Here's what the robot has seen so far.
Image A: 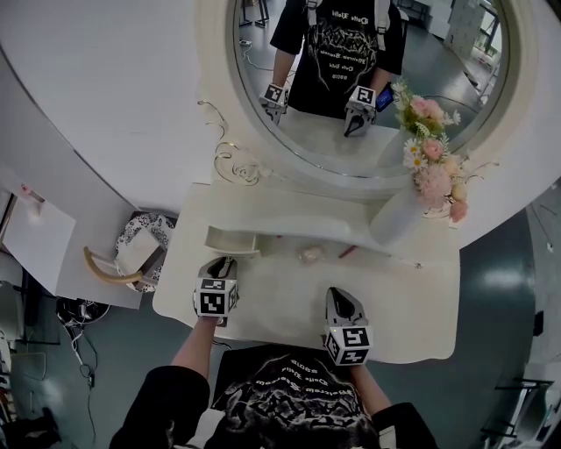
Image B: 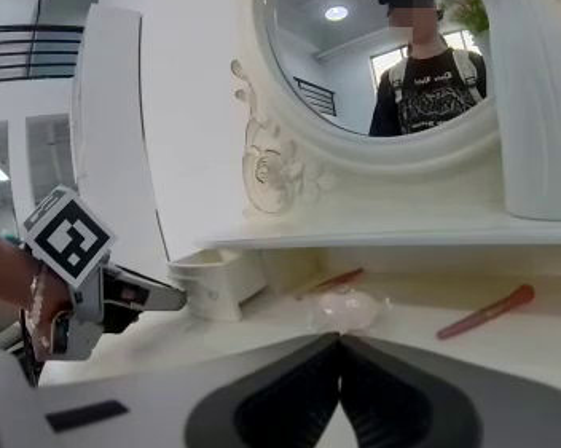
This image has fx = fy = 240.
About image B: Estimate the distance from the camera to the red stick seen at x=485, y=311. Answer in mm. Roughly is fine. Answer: 156
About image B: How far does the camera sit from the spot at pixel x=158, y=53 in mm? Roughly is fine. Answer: 774
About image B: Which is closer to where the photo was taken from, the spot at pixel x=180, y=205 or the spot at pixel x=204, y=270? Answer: spot at pixel x=204, y=270
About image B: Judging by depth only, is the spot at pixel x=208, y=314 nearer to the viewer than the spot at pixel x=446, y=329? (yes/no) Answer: No
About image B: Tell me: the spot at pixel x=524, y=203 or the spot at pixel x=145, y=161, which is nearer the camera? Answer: spot at pixel x=524, y=203
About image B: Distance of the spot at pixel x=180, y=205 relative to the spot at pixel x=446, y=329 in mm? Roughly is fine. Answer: 803
